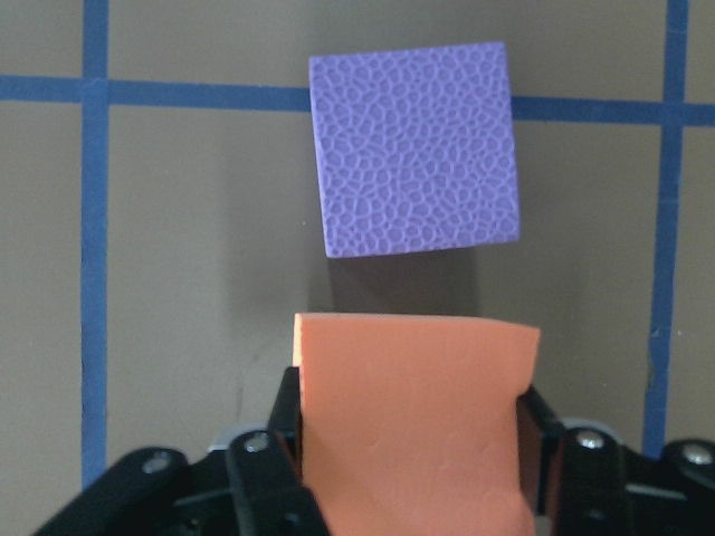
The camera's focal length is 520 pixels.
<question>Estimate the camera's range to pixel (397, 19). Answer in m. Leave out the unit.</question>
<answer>0.214</answer>
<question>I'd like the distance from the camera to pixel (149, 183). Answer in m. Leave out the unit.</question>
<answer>0.211</answer>
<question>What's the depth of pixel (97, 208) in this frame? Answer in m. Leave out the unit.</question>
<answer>0.210</answer>
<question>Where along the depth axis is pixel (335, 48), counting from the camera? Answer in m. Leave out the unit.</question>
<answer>0.213</answer>
